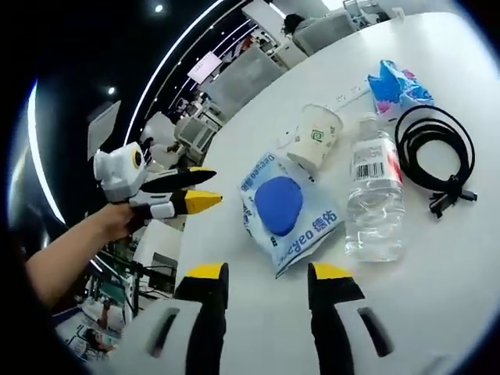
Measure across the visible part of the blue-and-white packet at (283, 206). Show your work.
True size: about 12.6 cm
Edges: (249, 232), (315, 183)
Apparent size = sqrt((315 - 249)^2 + (232 - 183)^2) = 82 px
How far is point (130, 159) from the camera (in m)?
0.165
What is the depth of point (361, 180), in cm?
13.5
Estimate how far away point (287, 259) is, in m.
0.182
